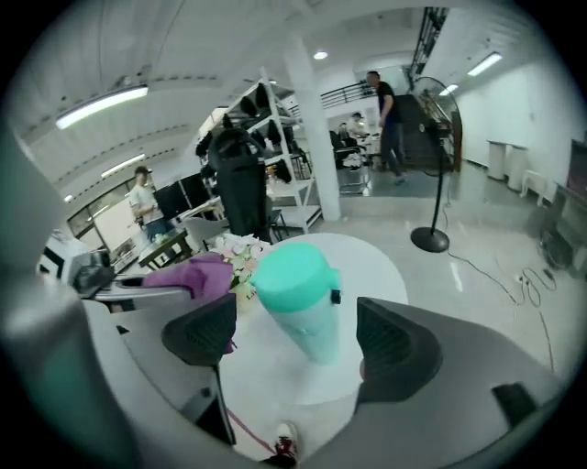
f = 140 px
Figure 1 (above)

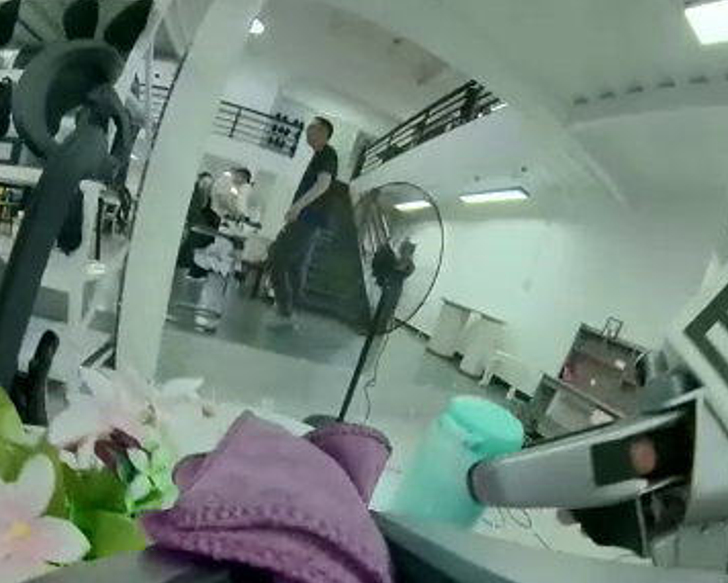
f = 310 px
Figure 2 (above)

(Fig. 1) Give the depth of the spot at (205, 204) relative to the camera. 202.2 centimetres.
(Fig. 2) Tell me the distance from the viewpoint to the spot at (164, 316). Looks like 162.3 centimetres.
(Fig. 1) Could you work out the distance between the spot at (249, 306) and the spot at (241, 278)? About 9.7 centimetres.
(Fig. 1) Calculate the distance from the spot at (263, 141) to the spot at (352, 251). Somewhere around 154.9 centimetres.
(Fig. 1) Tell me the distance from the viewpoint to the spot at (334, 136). It's 184.9 centimetres away.
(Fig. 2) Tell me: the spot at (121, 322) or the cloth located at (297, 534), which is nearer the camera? The cloth located at (297, 534) is nearer.
